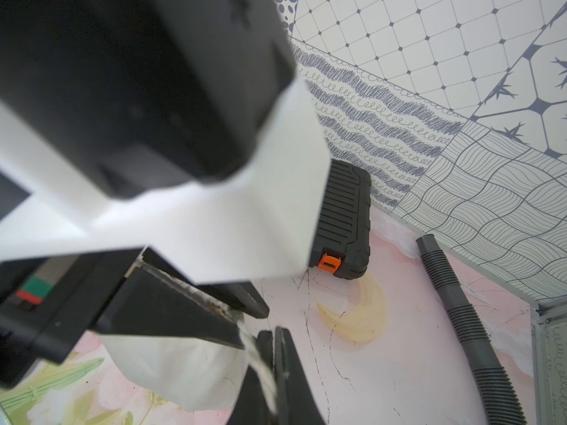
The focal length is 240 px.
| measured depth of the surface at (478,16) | 38.8 cm |
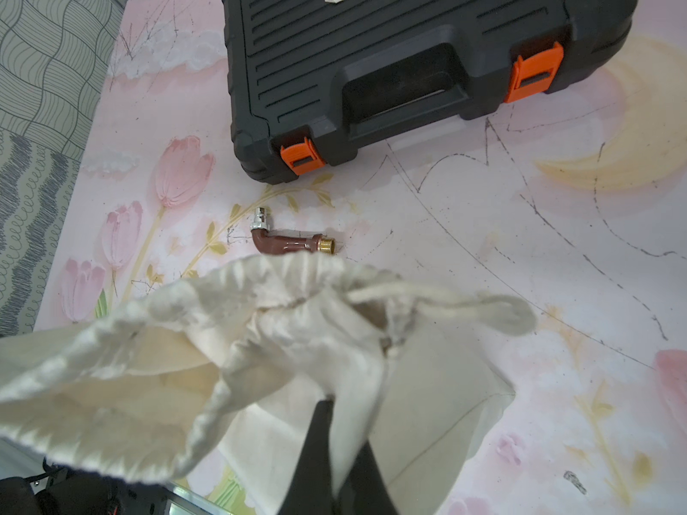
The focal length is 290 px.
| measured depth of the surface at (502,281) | 28.2 cm |
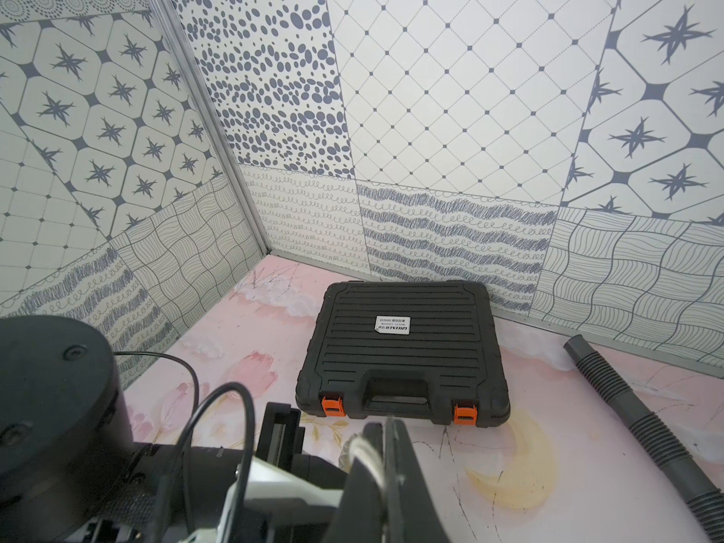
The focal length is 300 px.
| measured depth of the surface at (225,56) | 66.7 cm |
